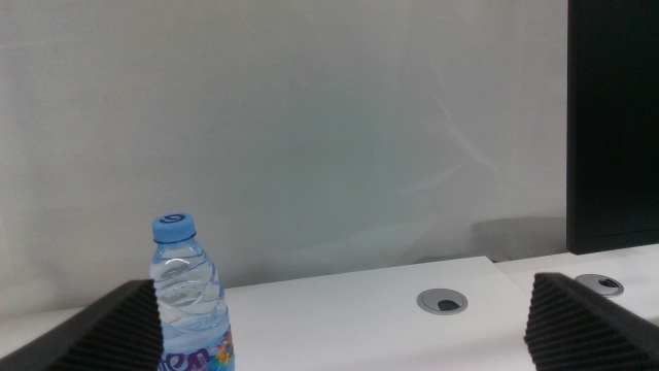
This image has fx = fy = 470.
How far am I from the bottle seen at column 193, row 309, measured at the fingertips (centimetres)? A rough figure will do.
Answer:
Approximately 26 cm
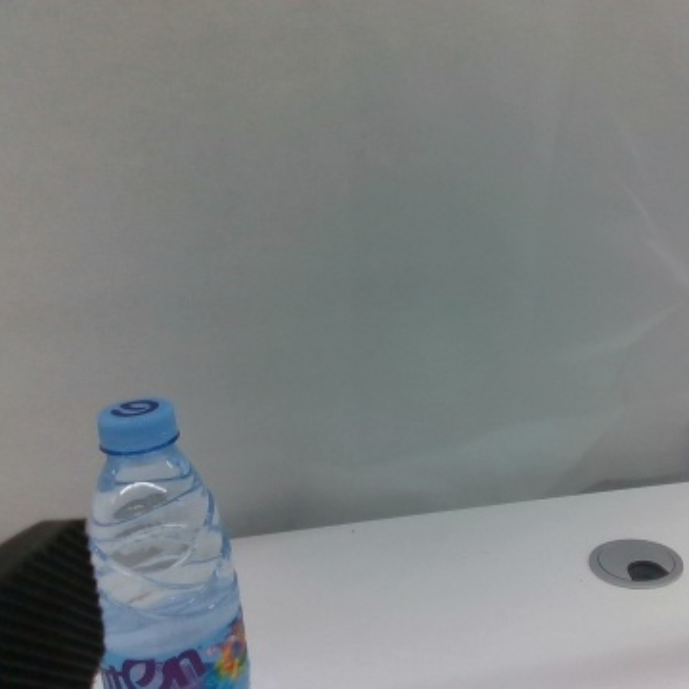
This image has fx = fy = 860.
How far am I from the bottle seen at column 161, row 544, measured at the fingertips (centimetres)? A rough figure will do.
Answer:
Approximately 26 cm
